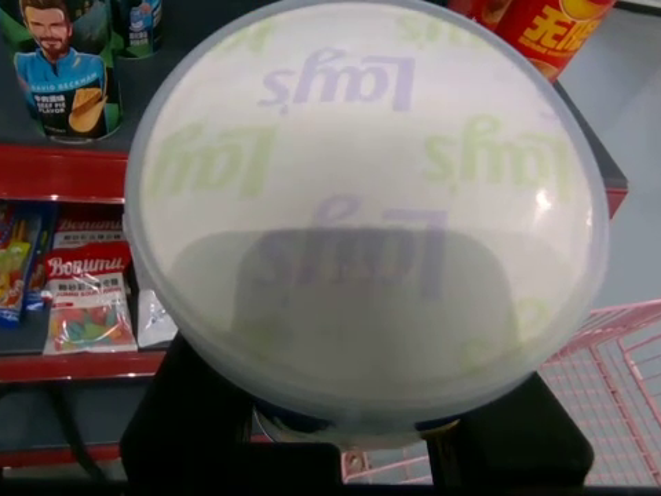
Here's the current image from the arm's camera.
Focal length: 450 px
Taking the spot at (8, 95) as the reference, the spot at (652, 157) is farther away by 188.9 cm.
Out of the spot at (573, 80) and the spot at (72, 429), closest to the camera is the spot at (72, 429).
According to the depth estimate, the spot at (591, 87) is 244.8 cm from the camera.
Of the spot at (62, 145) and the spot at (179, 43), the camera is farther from the spot at (179, 43).
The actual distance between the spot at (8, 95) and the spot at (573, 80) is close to 269.4 cm.
